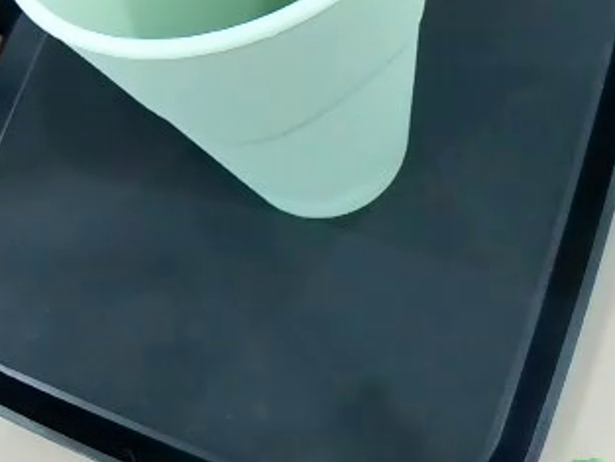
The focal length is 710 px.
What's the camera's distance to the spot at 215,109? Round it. The range from the camera to the spot at 215,109 is 0.14 m.
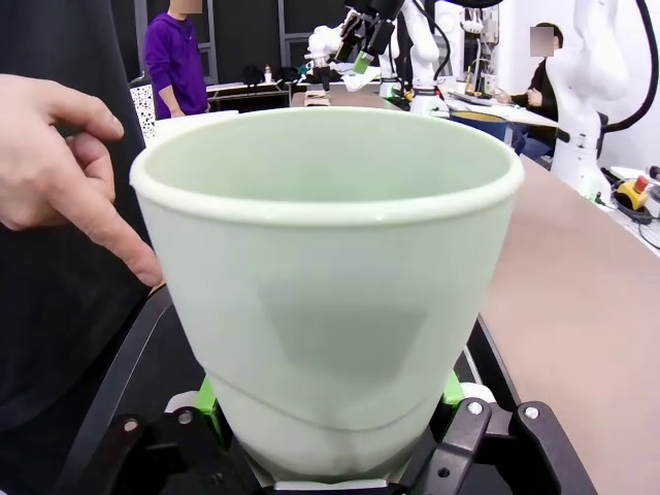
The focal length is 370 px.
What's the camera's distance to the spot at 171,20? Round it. The range from the camera to the spot at 171,20 is 1.74 m.
